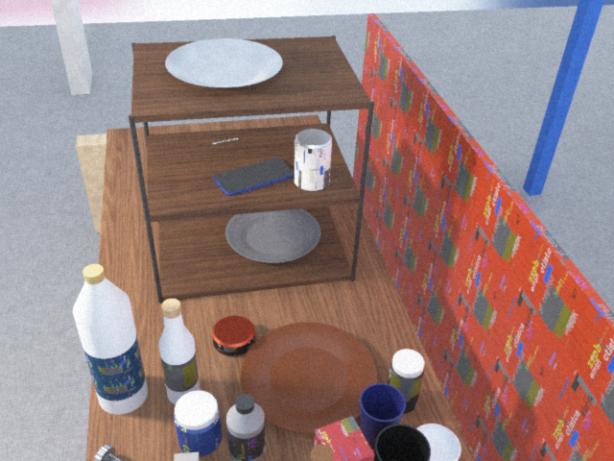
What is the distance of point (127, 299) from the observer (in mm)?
1035

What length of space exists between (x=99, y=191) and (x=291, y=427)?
201.4cm

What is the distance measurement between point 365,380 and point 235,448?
286mm

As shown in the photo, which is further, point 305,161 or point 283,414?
point 305,161

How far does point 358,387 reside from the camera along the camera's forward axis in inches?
46.81

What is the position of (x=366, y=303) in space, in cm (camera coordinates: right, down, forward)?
(13.0, 15.9, 137.8)

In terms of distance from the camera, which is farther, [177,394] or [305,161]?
[305,161]

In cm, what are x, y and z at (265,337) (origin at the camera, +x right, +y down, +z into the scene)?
(-8.4, 21.6, 127.0)

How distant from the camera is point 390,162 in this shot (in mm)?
1805

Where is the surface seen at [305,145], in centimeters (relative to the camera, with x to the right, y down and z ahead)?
(-0.3, -16.7, 123.6)

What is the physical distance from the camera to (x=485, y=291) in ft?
4.245

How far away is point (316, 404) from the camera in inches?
45.83

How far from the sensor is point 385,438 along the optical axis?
102.9 cm

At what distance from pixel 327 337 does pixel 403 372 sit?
23.5cm

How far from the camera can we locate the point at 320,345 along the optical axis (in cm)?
127.3

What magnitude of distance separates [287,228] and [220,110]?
1.625 ft

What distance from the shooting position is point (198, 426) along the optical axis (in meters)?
1.025

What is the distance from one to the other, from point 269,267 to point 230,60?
46.5cm

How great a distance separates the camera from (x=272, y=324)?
4.338 feet

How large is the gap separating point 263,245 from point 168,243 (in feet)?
0.735
